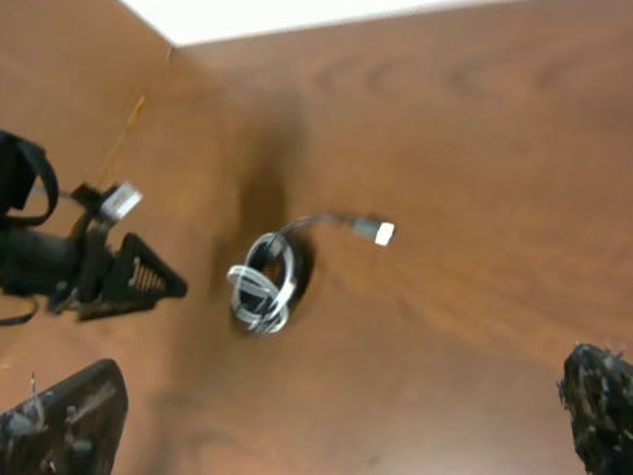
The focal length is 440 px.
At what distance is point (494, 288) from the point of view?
33.7 centimetres

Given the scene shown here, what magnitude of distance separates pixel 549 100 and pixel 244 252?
0.367m

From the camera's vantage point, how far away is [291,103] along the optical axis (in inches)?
23.37

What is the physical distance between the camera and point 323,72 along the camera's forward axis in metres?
0.570

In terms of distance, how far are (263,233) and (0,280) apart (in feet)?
0.861

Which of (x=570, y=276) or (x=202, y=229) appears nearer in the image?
(x=570, y=276)

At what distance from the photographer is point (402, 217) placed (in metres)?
0.415

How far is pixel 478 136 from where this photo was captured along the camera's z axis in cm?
39.2

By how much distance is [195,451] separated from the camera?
1.594 feet

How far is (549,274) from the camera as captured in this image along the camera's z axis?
31.4 cm

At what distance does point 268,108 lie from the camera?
2.054ft

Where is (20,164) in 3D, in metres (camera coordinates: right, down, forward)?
(-0.240, -0.059, 0.363)

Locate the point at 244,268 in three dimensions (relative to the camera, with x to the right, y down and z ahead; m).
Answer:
(-0.079, 0.034, 0.488)

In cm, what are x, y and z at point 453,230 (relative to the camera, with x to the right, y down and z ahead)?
(11.9, -0.6, 37.6)

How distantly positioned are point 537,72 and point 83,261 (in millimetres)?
431

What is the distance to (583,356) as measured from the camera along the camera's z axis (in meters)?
0.086

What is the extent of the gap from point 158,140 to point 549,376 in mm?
749

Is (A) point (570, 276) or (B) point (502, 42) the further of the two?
(B) point (502, 42)

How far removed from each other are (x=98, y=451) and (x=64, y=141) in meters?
0.943

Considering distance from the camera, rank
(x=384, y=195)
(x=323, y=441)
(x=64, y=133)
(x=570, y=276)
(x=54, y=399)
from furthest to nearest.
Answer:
(x=64, y=133) → (x=384, y=195) → (x=323, y=441) → (x=570, y=276) → (x=54, y=399)

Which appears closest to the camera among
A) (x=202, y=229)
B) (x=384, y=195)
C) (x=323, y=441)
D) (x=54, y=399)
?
(x=54, y=399)

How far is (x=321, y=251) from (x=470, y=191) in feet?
0.543
